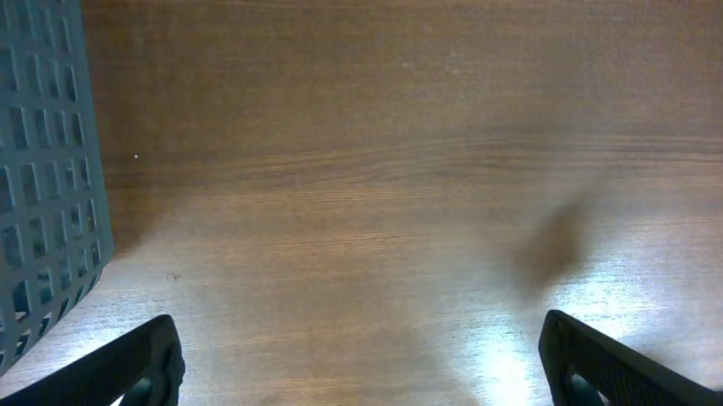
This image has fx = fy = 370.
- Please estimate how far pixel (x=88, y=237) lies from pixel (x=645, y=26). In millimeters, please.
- About 587 millimeters.
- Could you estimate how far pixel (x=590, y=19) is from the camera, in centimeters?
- About 37.5 centimeters.
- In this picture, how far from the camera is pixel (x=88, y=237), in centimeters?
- About 32.5 centimeters.
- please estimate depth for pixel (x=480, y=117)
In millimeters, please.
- About 383 millimeters.
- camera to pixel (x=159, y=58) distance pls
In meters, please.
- About 0.346 meters.
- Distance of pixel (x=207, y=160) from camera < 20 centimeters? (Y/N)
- N.
